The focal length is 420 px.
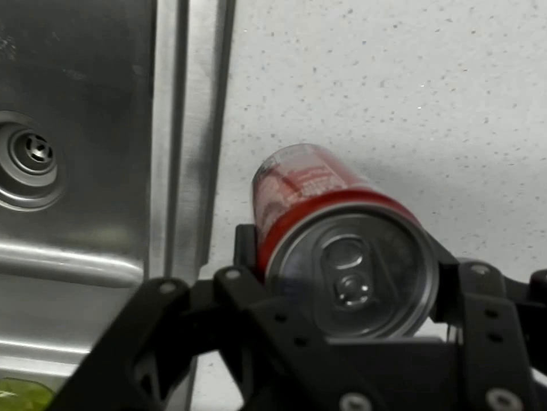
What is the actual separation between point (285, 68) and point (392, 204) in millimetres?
184

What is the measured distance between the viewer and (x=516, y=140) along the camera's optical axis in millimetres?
316

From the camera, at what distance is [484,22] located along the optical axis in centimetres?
28.2

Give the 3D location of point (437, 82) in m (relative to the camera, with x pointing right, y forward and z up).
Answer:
(0.114, 0.298, 0.086)

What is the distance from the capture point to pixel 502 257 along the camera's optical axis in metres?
0.356

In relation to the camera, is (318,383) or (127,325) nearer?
(318,383)

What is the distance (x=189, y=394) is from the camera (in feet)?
1.385

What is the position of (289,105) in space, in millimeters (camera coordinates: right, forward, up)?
(12, 303, 72)

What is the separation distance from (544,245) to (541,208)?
34 millimetres

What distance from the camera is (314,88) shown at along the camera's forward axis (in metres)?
0.298

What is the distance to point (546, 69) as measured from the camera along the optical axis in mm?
295

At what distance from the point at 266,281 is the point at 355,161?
208 mm

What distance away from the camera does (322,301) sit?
139 millimetres

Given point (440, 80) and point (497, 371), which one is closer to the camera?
point (497, 371)

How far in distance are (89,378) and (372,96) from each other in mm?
268

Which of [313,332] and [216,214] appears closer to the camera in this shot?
[313,332]

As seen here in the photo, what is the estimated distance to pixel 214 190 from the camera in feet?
1.084

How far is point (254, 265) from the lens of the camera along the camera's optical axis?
0.441 feet

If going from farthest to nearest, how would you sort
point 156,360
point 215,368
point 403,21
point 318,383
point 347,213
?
point 215,368
point 403,21
point 347,213
point 156,360
point 318,383

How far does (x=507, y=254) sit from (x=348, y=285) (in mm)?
274

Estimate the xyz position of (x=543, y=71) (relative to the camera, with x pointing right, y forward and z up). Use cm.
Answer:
(18.4, 29.6, 9.1)

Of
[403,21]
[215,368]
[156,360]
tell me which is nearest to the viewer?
[156,360]

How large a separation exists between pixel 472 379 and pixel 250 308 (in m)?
0.048
